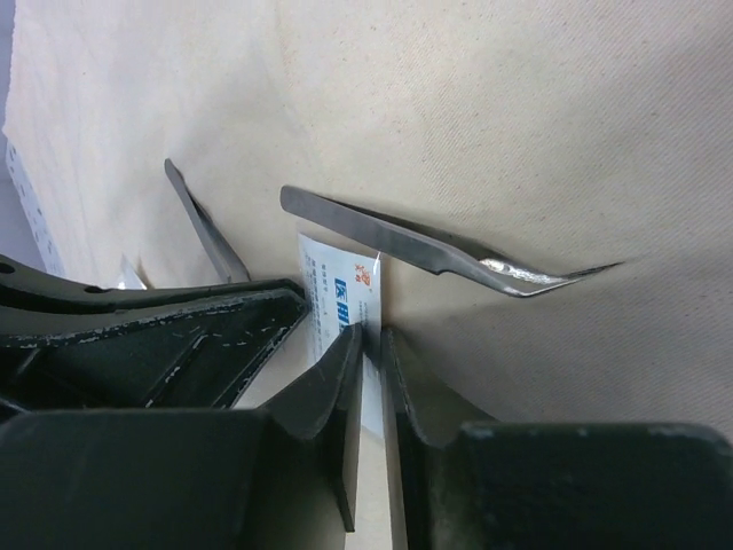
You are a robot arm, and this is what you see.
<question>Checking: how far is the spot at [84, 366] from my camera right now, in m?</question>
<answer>Approx. 0.145 metres.</answer>
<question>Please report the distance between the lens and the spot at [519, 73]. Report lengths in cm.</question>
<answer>Approx. 9.5 centimetres.</answer>
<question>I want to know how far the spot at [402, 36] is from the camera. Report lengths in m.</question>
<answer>Approx. 0.113 metres.</answer>
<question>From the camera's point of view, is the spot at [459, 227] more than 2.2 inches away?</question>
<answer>Yep.</answer>
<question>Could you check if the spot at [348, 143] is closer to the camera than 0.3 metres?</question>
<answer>Yep.</answer>
